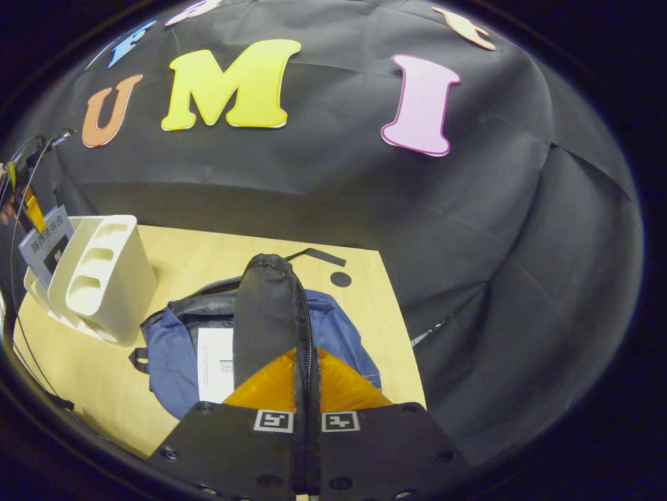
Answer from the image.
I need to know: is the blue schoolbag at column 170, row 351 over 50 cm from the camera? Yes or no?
No
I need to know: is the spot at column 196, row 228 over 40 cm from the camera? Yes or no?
Yes
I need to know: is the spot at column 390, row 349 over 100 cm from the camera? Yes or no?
No
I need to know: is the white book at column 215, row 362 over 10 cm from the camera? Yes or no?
Yes
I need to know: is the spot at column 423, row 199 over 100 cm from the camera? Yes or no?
No
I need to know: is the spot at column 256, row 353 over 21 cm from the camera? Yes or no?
No
